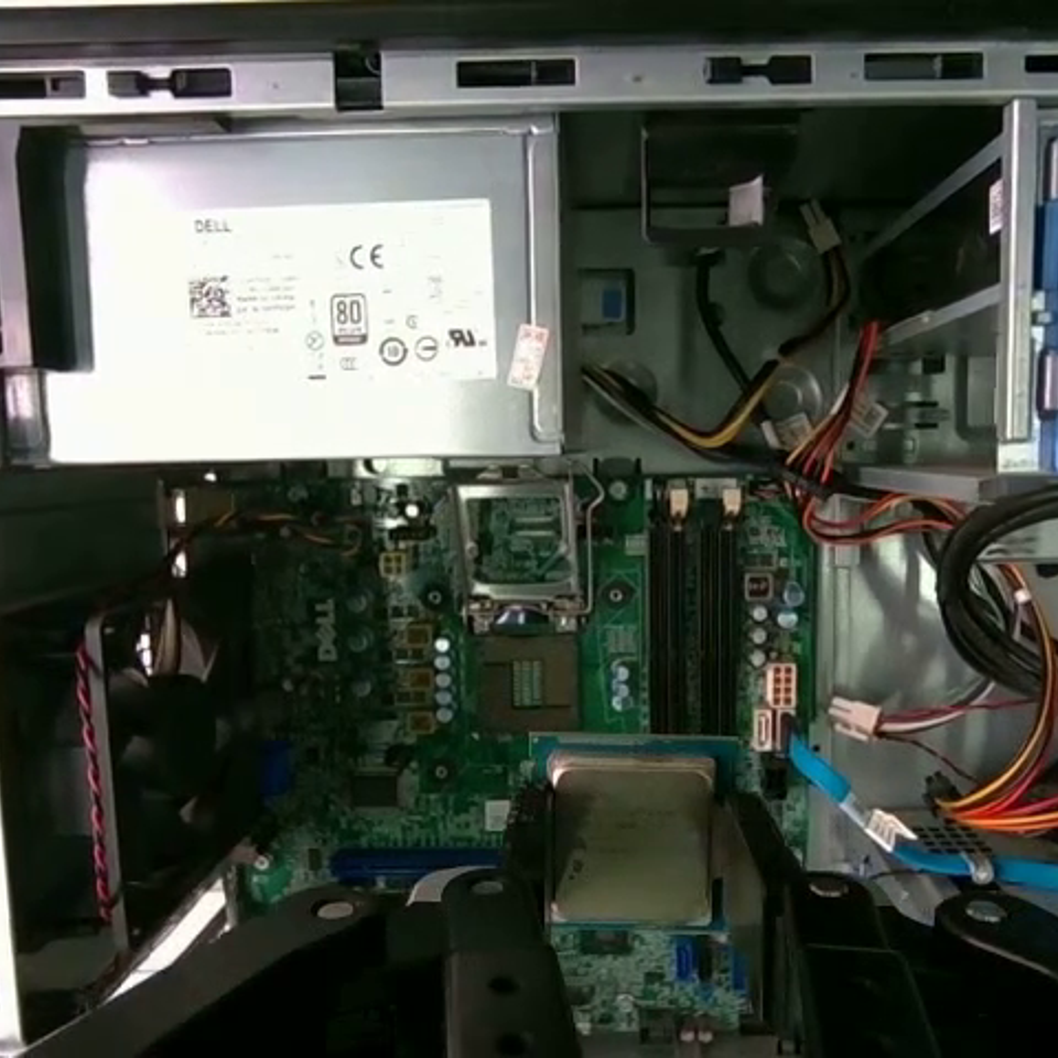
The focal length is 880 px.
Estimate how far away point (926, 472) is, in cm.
26.4
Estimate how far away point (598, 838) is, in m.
0.157
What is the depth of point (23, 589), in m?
0.222
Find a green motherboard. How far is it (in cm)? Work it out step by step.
Pixel: (419, 699)
Opposite edges: (277, 695), (813, 674)
Size in the image = sqrt((813 - 277)**2 + (695 - 674)**2) = 536 px
Physical size ~ 22.3 cm
Distance from the camera = focal length * physical size / size in the image = 880 * 22.3 / 536 = 36.6 cm
